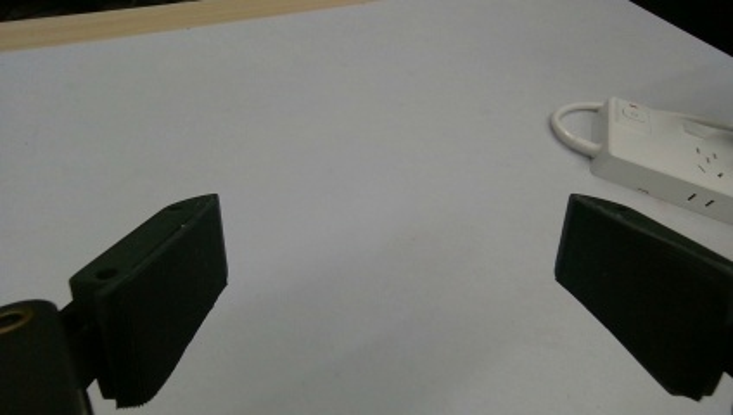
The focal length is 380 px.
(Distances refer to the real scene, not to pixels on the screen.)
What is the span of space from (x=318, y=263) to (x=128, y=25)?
0.33 meters

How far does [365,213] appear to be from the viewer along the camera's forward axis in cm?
25.4

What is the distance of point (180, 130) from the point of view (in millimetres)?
281

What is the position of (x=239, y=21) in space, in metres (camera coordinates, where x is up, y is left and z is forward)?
(0.191, 0.131, 0.383)

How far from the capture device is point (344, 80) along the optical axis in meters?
0.34

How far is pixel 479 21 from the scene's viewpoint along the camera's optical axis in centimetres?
44.8

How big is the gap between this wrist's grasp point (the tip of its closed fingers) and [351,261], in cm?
12.4

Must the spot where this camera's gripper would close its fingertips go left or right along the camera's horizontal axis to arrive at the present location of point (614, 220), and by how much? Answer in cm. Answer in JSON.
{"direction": "right", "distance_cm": 4.5}

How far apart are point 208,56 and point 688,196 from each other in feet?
1.37

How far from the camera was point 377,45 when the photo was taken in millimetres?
386

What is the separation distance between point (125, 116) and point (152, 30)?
0.14 metres

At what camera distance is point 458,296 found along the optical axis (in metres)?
0.23

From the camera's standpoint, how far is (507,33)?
0.44 metres

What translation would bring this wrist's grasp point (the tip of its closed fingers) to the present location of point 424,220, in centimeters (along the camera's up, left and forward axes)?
(-0.7, -2.9, 14.5)

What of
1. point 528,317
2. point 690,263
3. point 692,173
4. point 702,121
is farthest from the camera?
point 702,121

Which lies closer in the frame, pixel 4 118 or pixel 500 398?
pixel 500 398

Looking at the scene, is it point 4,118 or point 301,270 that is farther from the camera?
point 4,118

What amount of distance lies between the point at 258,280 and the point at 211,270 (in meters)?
0.13

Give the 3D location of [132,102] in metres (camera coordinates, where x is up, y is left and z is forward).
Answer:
(0.082, 0.184, 0.293)

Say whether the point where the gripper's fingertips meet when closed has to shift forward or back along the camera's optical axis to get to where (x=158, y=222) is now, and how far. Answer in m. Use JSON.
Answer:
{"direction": "back", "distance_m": 0.032}

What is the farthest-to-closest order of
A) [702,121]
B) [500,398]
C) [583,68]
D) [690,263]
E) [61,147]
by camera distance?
[583,68] > [702,121] > [61,147] > [500,398] > [690,263]

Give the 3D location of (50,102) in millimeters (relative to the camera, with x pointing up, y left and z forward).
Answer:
(80, 239, 282)

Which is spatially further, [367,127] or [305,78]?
[305,78]

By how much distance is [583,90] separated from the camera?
382 millimetres

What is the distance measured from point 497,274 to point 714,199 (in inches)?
7.51

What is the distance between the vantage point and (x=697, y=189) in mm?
280

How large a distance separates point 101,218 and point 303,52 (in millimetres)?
230
